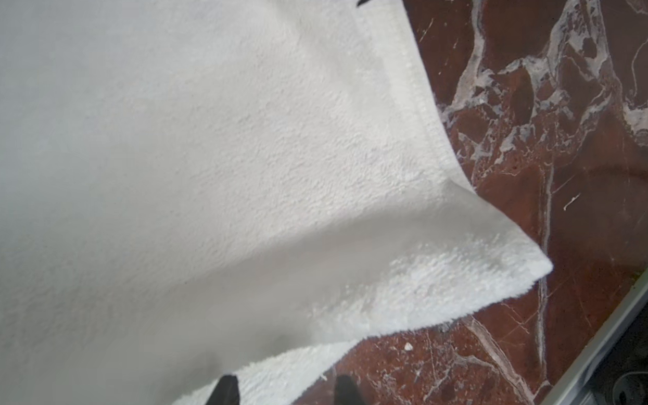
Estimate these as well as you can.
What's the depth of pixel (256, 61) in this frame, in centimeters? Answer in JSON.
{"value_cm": 12.5}
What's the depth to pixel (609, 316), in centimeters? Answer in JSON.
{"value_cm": 25.7}
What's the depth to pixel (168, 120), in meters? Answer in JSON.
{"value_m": 0.113}
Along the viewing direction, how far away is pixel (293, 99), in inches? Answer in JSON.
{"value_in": 5.2}
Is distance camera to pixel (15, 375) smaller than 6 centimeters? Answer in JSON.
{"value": false}
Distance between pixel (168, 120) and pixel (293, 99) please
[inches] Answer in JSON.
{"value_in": 1.8}
